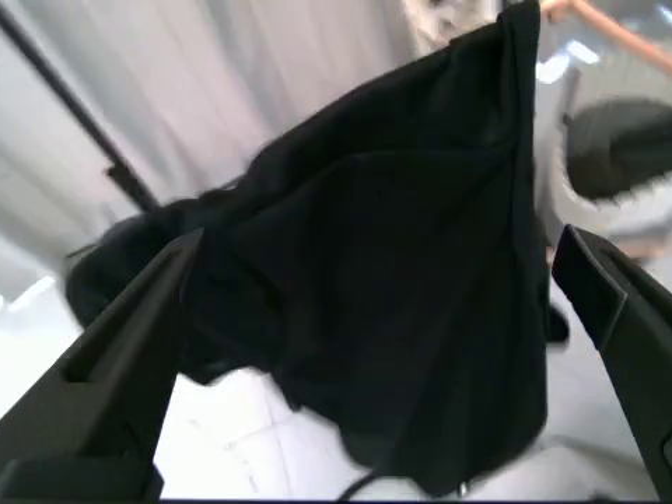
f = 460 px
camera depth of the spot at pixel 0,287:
155 centimetres
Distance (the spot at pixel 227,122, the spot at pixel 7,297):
97 centimetres
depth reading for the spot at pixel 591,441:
102 centimetres
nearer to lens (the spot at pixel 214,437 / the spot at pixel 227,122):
The spot at pixel 214,437
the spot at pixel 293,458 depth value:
113 centimetres
